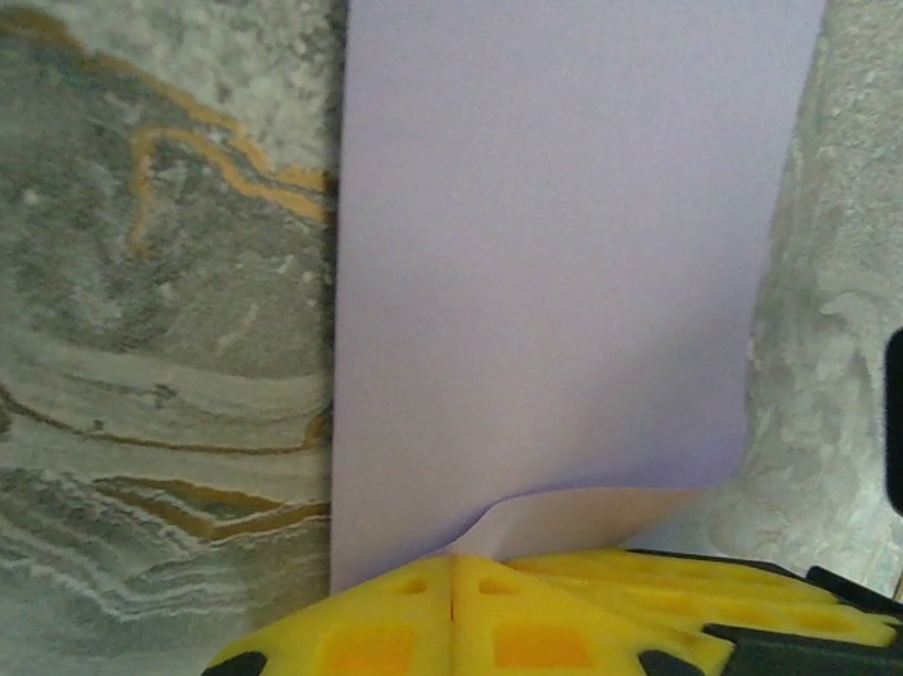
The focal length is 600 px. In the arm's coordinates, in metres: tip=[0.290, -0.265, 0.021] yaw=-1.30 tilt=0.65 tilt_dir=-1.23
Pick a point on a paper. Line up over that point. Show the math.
Paper: pixel (562, 166)
Spot straight below the gripper: (424, 568)
Error right in the picture: about 0.024 m
Error up in the picture: about 0.062 m
Picture right, in the arm's axes = (cos(yaw), sin(yaw)) = (cos(-1.30), sin(-1.30)) = (0.267, -0.964)
Picture up, in the arm's axes = (-sin(yaw), cos(yaw)) = (0.964, 0.267)
Move = error right * picture right + error up * picture up = 0.024 * (0.267, -0.964) + 0.062 * (0.964, 0.267) = (0.066, -0.007) m
Target = tip + move = (0.290, -0.265) + (0.066, -0.007) = (0.356, -0.272) m
Length of the move = sqrt(0.066^2 + (-0.007)^2) = 0.066 m
Lined up before moving (within 0.02 m)? 0.066 >= 0.02, so no
